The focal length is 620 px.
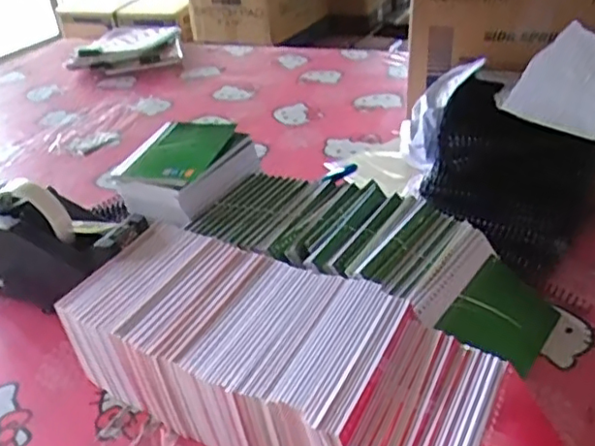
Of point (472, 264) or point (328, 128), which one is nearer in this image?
point (472, 264)

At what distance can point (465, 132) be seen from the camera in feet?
2.250

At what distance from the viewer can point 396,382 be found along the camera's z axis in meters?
0.406

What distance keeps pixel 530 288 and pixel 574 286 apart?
4.1cm

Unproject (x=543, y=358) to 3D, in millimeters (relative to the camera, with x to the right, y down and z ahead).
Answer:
(199, 109, 503)

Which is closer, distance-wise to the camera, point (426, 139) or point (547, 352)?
point (547, 352)

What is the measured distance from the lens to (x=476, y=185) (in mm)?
651

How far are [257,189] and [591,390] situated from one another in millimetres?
357

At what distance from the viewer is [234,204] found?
0.623m

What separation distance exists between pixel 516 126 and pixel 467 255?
0.658 ft

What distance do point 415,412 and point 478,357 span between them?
66mm

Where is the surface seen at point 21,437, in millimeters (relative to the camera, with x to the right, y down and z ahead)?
(-212, 165, 477)

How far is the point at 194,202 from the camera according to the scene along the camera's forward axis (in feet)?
1.963

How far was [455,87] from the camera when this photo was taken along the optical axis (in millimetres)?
705

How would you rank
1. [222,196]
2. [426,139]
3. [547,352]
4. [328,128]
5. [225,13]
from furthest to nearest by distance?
[225,13], [328,128], [426,139], [222,196], [547,352]

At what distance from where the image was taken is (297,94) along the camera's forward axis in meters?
1.039

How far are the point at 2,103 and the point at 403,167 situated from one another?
772 mm

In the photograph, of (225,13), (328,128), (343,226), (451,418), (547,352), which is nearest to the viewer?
(451,418)

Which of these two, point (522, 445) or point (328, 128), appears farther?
point (328, 128)

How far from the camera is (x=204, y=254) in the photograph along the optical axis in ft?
1.727

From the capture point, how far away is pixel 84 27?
2.415 m

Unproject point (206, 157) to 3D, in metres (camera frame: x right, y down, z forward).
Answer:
(-0.090, -0.065, 0.619)

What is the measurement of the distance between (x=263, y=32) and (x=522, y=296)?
5.790 feet
